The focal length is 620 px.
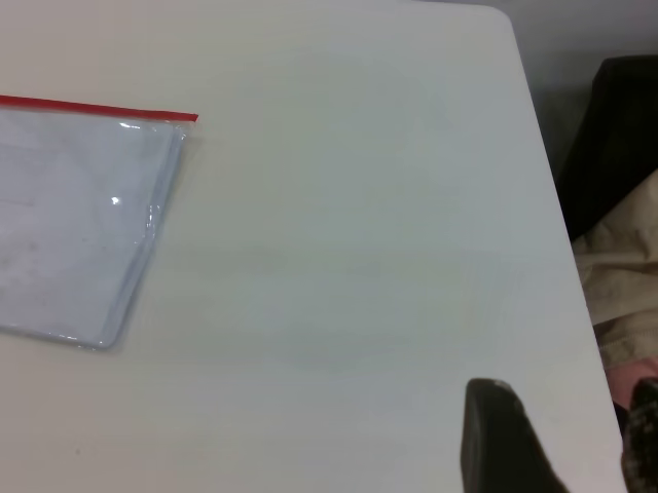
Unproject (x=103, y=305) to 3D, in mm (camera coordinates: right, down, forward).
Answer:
(-178, 44, 510)

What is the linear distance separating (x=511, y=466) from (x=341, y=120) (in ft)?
1.867

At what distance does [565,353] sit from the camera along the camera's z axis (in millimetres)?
521

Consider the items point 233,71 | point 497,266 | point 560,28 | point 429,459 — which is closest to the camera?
point 429,459

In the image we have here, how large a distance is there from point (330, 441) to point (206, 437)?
92mm

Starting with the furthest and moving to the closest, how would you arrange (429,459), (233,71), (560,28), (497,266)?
(560,28), (233,71), (497,266), (429,459)

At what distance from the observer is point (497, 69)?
691 mm

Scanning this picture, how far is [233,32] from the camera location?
2.263 ft

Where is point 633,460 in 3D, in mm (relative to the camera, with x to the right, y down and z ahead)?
(62, 42, 127)

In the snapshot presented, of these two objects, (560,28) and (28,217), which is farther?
(560,28)

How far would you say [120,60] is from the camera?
0.653 meters

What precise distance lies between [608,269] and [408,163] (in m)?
0.286

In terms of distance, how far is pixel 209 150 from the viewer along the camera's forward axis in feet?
1.972

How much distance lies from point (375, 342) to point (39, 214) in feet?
1.020

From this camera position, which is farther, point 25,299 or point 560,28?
point 560,28

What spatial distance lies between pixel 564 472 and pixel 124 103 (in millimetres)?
512

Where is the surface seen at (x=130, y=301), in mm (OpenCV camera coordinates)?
(-158, 41, 515)

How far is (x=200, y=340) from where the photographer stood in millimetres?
502

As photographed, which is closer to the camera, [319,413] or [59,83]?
[319,413]

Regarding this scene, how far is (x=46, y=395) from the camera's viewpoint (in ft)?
1.545

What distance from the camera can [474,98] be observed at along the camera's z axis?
66.5 centimetres

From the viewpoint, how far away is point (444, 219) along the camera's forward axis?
58.1 cm

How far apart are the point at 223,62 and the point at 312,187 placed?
0.186 meters
